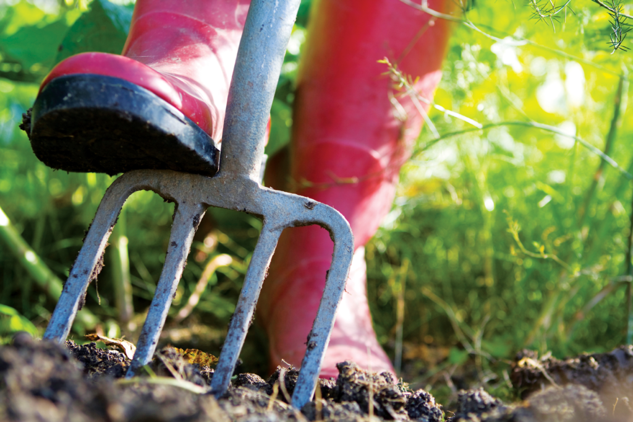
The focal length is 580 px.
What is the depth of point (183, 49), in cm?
50.5
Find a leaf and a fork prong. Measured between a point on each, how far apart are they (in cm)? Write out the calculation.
Leaf: at (114, 343), depth ≈ 46.5 cm
Fork prong: at (324, 305), depth ≈ 42.5 cm
Difference in the image plane ≈ 17.1 cm
Depth difference = 46.5 - 42.5 = 4.0 cm
Straight-line distance = sqrt(difference in the image plane^2 + depth difference^2) = sqrt(17.1^2 + 4.0^2) = 17.6 cm
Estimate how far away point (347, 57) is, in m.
0.639
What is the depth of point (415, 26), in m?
0.633
